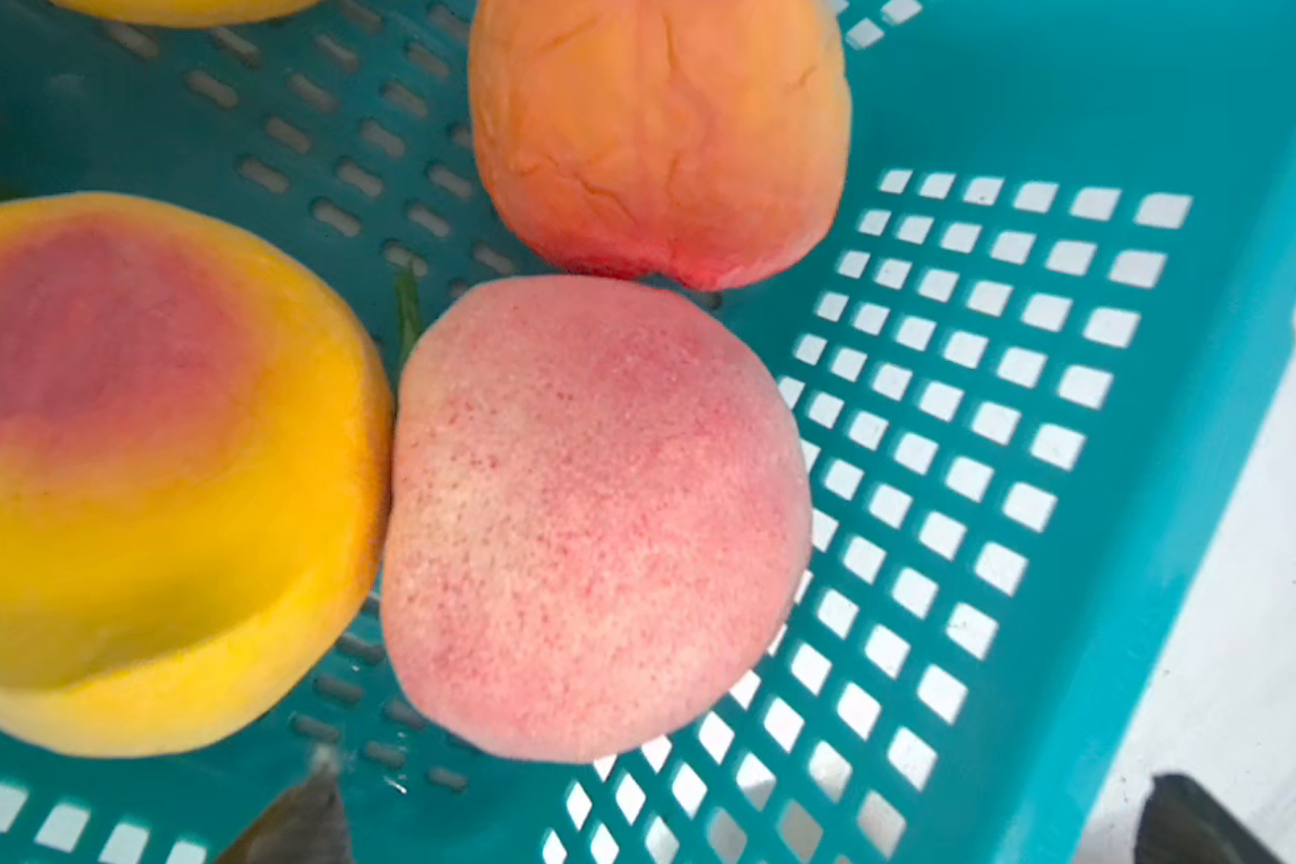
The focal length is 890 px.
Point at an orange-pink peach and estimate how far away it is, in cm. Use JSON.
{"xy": [655, 53], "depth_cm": 13.1}
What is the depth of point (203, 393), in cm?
11.5
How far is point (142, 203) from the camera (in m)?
0.128
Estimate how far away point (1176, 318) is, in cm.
14.0
